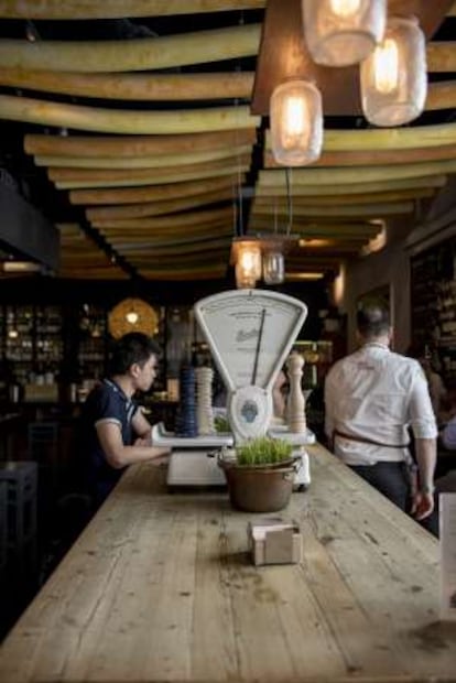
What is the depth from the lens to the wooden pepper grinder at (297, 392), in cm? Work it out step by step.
Edge pixels: (294, 351), (297, 433)
Real size across the line of sight ≈ 30.0 cm
Size in pixels = √((297 − 294)² + (433 − 351)²) = 82 px
Focal length ≈ 740 px
Distance from the camera = focal length × real size / size in pixels = 740 × 30.0 / 82 = 270.7 cm
